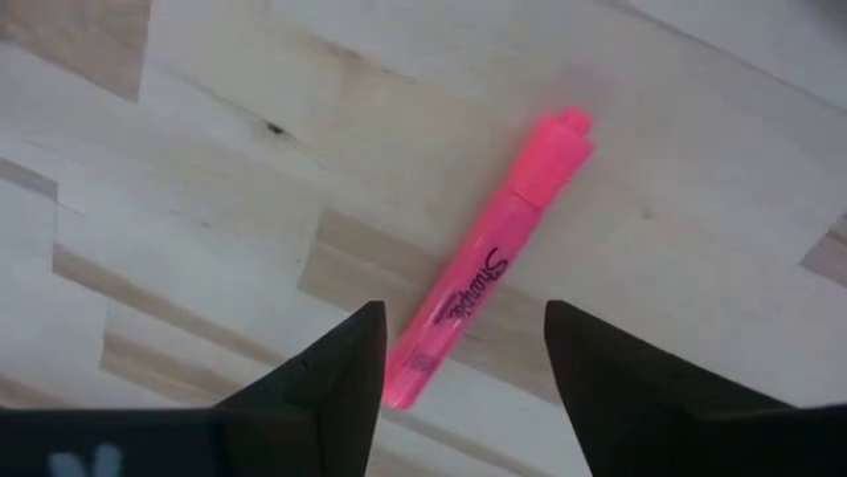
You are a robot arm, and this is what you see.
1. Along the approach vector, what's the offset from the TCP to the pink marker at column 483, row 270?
About 0.030 m, forward only.
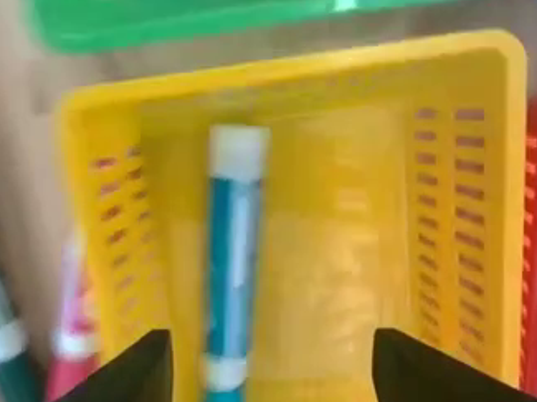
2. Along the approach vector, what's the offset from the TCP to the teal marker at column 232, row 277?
About 0.073 m, forward only.
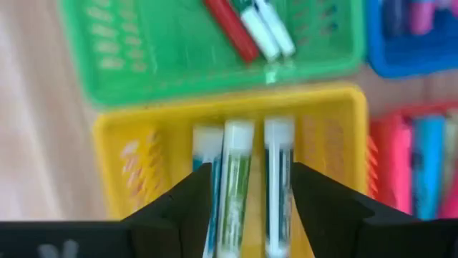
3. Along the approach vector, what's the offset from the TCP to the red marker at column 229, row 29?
About 0.049 m, forward only.
